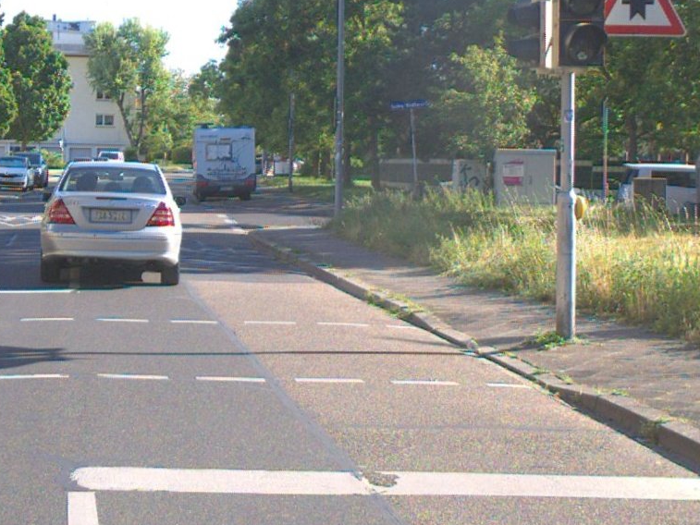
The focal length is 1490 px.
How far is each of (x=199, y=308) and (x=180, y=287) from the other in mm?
2269

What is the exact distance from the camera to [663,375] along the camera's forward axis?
11122mm

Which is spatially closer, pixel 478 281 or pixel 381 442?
pixel 381 442

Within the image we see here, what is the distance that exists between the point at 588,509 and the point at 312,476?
1340 millimetres

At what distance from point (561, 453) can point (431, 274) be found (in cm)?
1156

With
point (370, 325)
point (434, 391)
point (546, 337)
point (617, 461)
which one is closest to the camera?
point (617, 461)

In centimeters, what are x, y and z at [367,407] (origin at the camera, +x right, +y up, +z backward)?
(10, -87, -957)

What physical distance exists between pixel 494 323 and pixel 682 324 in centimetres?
196

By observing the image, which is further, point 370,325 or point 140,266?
point 140,266

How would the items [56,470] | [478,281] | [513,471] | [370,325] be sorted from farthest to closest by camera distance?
[478,281], [370,325], [513,471], [56,470]

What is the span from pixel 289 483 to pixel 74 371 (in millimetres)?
3709

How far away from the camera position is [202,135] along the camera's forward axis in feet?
180

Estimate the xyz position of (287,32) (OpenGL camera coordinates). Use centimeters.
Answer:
(-238, 837, -5680)

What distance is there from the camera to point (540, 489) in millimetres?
7454

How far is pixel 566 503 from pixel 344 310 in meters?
8.77

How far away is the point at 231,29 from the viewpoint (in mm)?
56182

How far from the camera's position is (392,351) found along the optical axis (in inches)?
492

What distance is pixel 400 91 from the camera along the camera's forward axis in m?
49.0

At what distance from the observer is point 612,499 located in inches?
286

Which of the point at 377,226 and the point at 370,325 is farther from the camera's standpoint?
the point at 377,226

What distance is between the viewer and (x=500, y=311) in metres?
15.4

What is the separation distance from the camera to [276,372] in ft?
36.3

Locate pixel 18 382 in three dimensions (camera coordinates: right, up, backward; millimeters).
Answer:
(-2288, -790, -10217)
